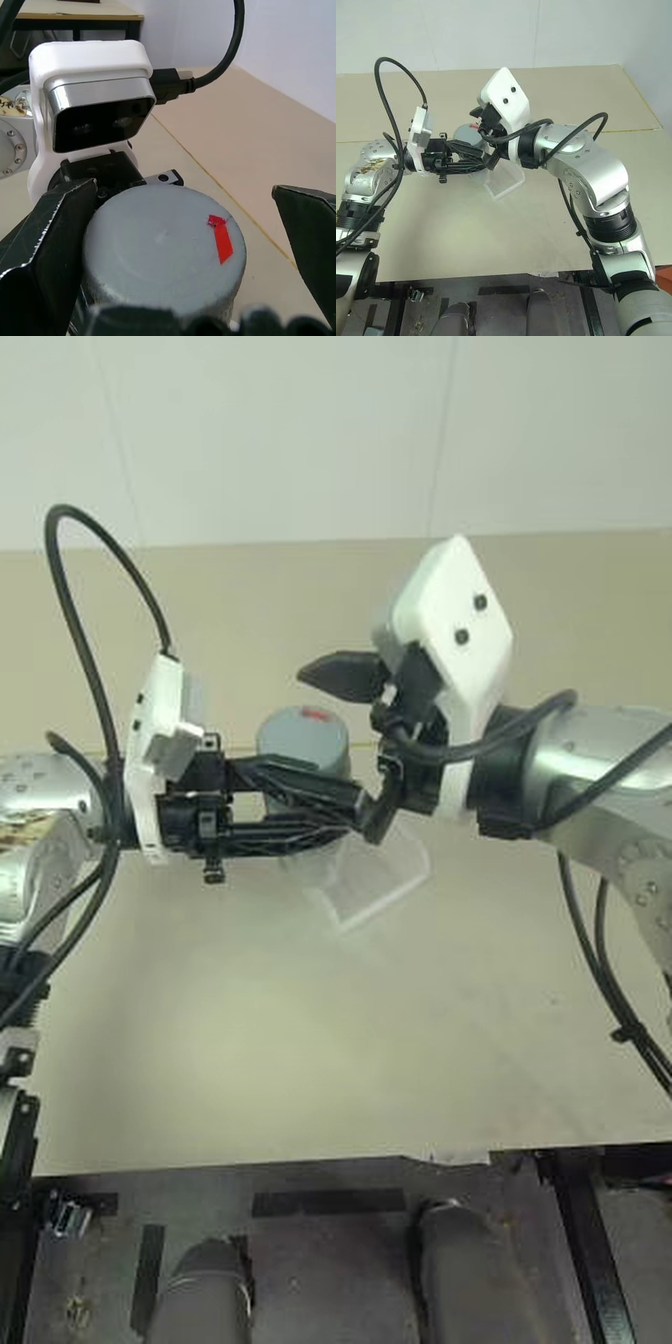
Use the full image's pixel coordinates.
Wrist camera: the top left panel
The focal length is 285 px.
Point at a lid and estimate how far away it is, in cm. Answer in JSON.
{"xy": [162, 250], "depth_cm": 7.6}
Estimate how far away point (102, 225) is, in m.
0.081
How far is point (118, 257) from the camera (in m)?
0.073
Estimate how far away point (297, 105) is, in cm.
69.4
